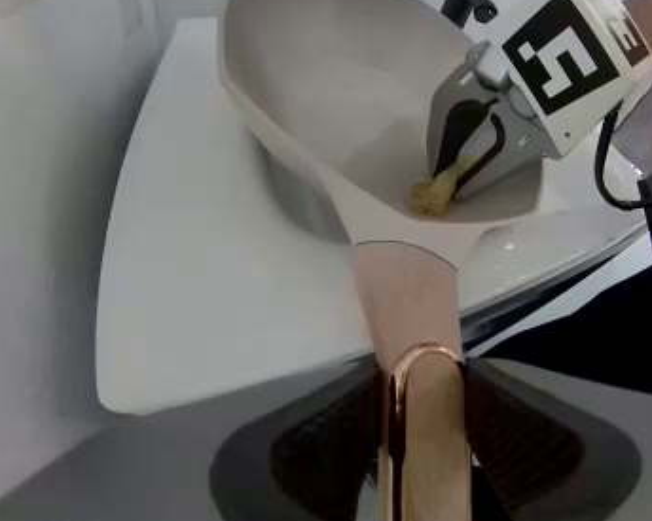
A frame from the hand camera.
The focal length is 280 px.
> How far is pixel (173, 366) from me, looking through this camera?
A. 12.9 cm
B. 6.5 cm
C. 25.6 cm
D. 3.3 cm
A
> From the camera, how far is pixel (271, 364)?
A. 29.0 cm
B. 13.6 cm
B
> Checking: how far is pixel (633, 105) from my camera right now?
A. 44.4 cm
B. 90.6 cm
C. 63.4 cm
A
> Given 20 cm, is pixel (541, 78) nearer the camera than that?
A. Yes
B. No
A
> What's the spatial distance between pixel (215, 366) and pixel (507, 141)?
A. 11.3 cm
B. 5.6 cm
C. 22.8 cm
C
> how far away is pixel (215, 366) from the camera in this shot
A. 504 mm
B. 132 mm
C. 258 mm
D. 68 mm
B
